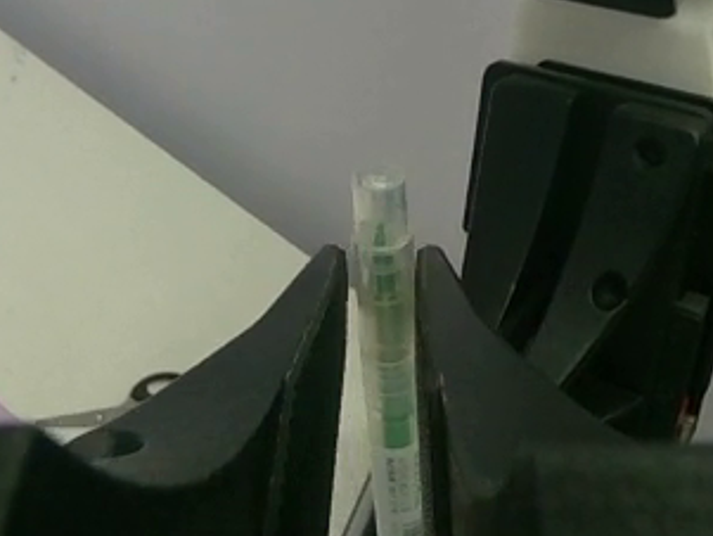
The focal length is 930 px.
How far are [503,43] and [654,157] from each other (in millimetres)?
569

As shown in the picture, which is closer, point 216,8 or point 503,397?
point 503,397

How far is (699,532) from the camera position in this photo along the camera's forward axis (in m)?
0.036

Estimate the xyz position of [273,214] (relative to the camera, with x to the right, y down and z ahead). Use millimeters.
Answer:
(-78, -52, 887)

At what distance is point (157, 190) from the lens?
0.800 meters

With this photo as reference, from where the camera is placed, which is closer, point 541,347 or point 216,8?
point 541,347

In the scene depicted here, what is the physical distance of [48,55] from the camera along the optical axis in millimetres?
888

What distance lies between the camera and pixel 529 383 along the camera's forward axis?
0.092m

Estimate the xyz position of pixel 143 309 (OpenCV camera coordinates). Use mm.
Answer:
(-154, 29, 692)

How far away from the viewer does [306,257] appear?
0.845 metres

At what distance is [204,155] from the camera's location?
88.2cm

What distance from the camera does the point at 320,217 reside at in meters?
0.874

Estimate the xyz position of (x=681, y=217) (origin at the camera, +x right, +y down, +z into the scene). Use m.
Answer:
(0.074, -0.011, 0.206)

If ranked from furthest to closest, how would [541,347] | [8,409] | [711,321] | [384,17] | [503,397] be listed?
[384,17] → [8,409] → [711,321] → [541,347] → [503,397]

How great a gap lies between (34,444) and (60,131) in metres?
0.797

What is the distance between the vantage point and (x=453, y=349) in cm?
10.2

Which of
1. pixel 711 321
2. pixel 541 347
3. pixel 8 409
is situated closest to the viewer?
pixel 541 347

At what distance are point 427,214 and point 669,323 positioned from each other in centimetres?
61.7

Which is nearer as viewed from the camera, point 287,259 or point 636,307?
point 636,307

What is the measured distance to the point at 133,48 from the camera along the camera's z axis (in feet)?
2.815

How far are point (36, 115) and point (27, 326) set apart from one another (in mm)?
236

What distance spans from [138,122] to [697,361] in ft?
2.408

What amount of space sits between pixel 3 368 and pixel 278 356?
53.9 cm
